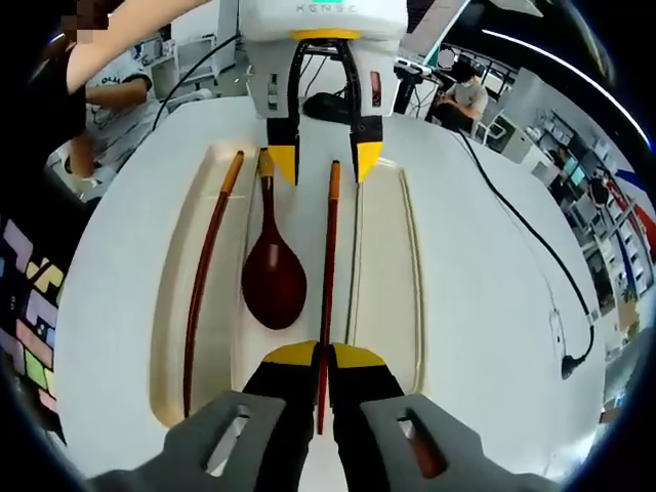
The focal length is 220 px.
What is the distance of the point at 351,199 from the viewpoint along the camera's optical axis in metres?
0.20

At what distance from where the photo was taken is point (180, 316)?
0.373 ft

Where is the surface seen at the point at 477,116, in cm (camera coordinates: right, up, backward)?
(131.5, 112.1, -126.8)

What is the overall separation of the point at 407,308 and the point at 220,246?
0.473 ft

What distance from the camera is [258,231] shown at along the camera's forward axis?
0.525ft

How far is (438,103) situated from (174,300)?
2185 millimetres

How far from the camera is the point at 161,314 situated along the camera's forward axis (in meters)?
0.11

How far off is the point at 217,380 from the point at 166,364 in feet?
0.12

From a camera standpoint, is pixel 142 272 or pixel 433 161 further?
pixel 433 161

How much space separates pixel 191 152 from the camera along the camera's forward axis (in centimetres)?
20.6

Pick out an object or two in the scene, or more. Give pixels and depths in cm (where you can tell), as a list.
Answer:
- dark wooden spoon [274,279]: 12.2 cm
- cream cutlery case [387,277]: 15.7 cm
- black cable [549,250]

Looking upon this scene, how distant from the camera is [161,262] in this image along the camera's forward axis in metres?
0.13

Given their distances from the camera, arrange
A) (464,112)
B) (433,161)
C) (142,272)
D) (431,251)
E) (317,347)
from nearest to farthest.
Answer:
(317,347) → (142,272) → (431,251) → (433,161) → (464,112)

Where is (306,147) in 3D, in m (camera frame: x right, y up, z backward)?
(-0.021, 0.117, -0.236)

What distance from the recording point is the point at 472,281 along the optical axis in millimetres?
169

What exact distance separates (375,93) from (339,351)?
0.512ft

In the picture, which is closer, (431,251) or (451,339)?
(451,339)

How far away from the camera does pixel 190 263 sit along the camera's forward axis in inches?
5.31
